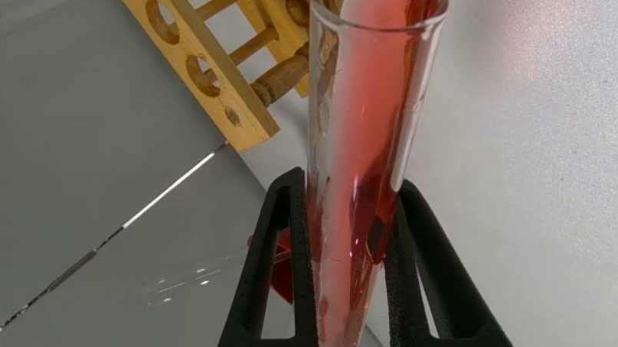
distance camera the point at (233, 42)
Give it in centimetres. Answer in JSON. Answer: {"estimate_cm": 35.6}
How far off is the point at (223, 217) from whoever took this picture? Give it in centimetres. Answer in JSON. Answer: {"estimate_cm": 46.1}
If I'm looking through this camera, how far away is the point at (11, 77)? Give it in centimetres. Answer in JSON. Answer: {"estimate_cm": 38.0}
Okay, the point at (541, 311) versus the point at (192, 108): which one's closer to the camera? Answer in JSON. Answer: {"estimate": "point at (541, 311)"}
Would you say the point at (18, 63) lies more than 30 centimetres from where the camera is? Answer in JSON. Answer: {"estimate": true}
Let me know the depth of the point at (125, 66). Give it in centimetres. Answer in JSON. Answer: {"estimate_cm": 42.7}
